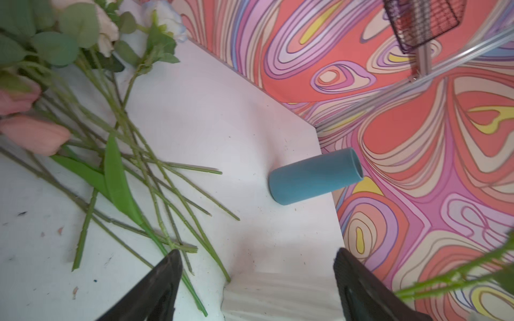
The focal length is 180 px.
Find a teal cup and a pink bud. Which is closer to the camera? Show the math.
Teal cup: pixel (314, 176), depth ≈ 40.8 cm
Pink bud: pixel (49, 137), depth ≈ 18.6 cm
Comparison: 18.6 < 40.8
Closer to the camera: pink bud
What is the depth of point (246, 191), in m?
0.421
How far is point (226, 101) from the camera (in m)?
0.470
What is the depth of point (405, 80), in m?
0.711
